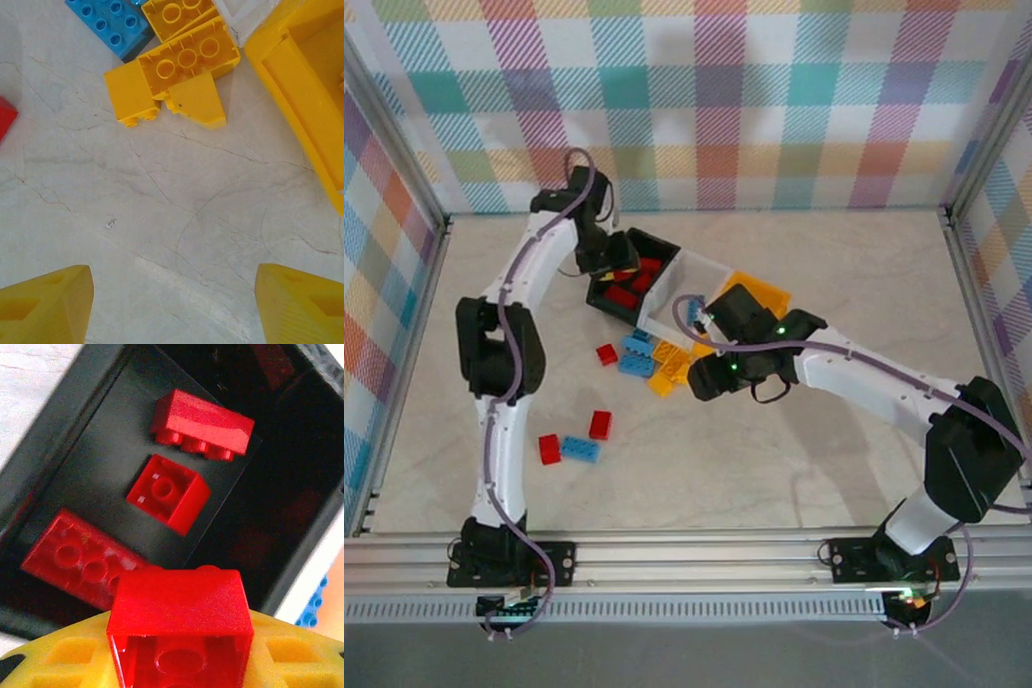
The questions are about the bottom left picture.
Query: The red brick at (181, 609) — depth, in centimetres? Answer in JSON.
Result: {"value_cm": 6.5}
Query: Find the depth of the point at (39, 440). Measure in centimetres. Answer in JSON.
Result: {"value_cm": 8.2}
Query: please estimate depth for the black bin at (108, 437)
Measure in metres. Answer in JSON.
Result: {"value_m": 0.161}
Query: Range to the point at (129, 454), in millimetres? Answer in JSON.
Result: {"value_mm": 166}
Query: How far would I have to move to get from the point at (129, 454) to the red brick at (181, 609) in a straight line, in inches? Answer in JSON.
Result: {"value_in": 4.7}
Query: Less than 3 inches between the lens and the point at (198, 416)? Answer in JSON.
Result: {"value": false}
